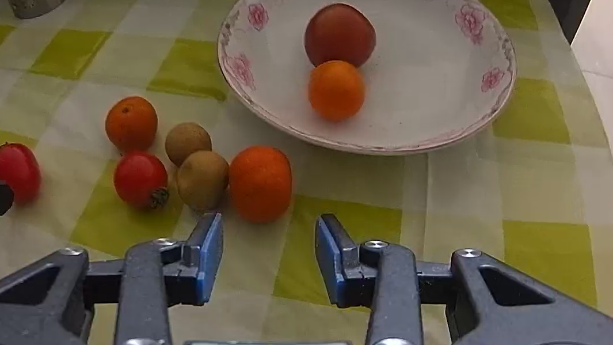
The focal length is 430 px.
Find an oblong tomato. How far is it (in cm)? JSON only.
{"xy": [15, 171], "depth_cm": 21.3}
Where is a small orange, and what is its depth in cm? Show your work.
Position in the image: (337, 90)
Endpoints: (336, 61), (336, 122)
Size in the image = 122 − 61 = 61 px
Real size ≈ 3.3 cm
Depth = focal length × real size / size in the image = 430 × 3.3 / 61 = 23.3 cm
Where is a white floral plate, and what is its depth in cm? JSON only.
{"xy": [483, 91], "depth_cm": 23.2}
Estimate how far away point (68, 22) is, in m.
0.344
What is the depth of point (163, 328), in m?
0.063
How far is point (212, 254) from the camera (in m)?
0.111
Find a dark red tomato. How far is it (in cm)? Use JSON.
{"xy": [339, 34], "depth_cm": 24.4}
